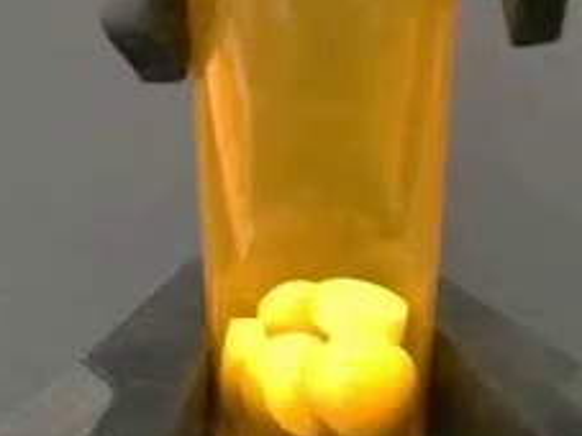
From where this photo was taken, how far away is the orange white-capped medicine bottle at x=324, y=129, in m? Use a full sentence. Seen from the camera, the orange white-capped medicine bottle at x=324, y=129 lies at a depth of 0.071 m.
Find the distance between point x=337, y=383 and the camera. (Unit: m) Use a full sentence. Measured from the camera, point x=337, y=383 is 0.075 m away.
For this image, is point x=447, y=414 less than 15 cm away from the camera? yes
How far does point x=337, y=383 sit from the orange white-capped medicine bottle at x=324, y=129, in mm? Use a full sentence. The orange white-capped medicine bottle at x=324, y=129 and point x=337, y=383 sit about 22 mm from each other.
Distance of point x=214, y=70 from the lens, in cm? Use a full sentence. Point x=214, y=70 is at a depth of 7.1 cm.
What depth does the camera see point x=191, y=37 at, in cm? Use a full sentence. Point x=191, y=37 lies at roughly 7.1 cm from the camera.
